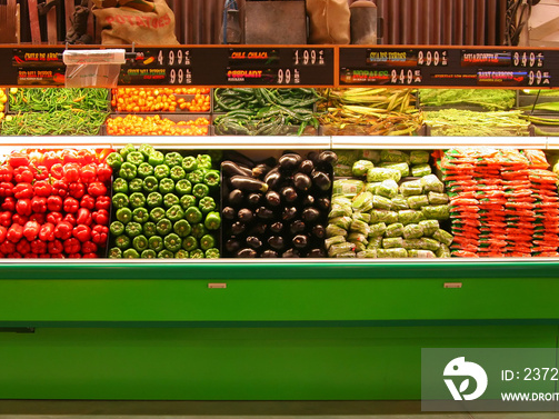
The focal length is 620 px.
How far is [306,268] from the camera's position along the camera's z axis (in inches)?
160

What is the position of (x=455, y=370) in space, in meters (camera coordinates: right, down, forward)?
(1.18, 1.08, 4.24)

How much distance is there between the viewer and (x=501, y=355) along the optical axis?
14.1ft

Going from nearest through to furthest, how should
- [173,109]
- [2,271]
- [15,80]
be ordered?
[2,271], [15,80], [173,109]

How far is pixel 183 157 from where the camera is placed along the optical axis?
16.4 ft

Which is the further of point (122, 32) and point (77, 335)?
point (122, 32)

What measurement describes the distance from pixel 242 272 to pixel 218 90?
262 cm

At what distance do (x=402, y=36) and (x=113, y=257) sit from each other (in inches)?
168

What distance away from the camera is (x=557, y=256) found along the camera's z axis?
4.63m

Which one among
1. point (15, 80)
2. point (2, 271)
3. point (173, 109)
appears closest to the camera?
point (2, 271)

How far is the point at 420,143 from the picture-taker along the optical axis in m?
4.96

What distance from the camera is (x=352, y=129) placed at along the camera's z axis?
5761mm

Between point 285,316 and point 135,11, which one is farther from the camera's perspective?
point 135,11

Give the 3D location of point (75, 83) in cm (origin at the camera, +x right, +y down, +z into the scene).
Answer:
(-155, -95, 466)

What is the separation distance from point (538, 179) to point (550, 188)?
0.13m

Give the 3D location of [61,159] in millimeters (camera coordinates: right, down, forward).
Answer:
(-1709, -393, 4805)

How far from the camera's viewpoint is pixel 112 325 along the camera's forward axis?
4.00 m

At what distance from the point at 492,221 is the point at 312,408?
1.93m

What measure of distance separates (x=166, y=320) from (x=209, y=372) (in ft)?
1.58

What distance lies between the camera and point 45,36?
660cm

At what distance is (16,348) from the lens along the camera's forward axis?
4090mm

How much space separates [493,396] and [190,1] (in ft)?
16.5
